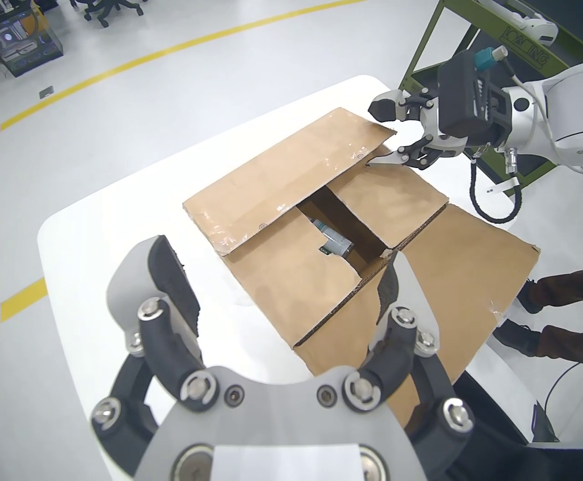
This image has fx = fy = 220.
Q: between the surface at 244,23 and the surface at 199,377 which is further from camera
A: The surface at 244,23
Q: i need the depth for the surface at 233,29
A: 71.4 in
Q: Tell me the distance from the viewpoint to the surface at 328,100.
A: 23.5 in
